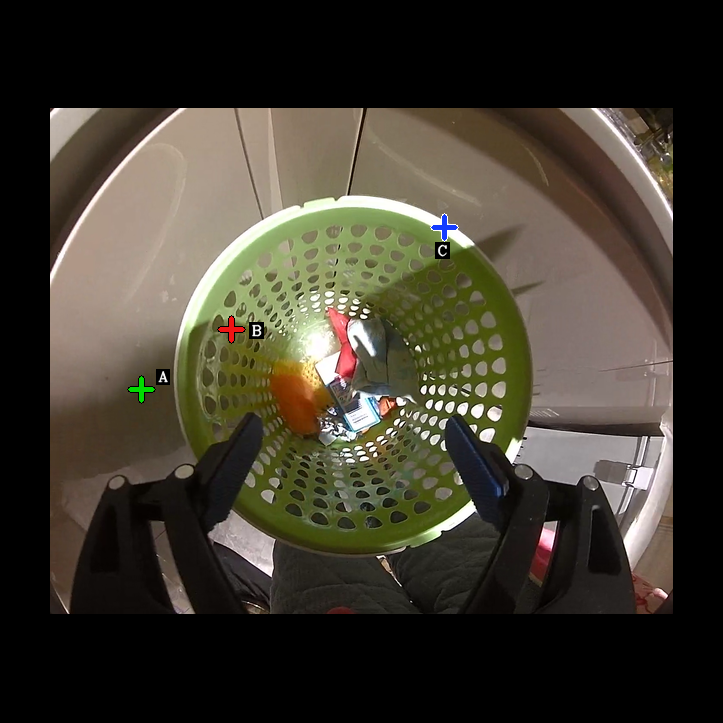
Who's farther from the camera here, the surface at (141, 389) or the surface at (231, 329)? The surface at (231, 329)
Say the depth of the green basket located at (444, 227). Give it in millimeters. 184 millimetres
